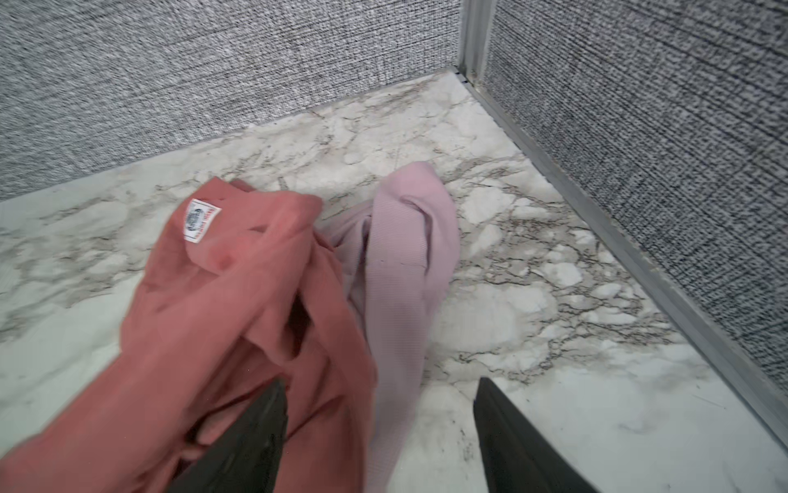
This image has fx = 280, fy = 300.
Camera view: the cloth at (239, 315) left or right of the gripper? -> To grasp the cloth at (239, 315), the jaws have to slide left.
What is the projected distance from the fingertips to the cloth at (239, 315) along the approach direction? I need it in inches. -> The forward distance from the fingertips along the gripper's pointing direction to the cloth at (239, 315) is 1.0 in.
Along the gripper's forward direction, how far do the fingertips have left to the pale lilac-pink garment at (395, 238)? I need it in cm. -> For the fingertips to be even with the pale lilac-pink garment at (395, 238), the arm must advance 14.6 cm.
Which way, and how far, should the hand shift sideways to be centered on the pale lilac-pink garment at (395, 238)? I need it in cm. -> Centering the tool tip on the pale lilac-pink garment at (395, 238) calls for a sideways translation of 1.3 cm to the right.
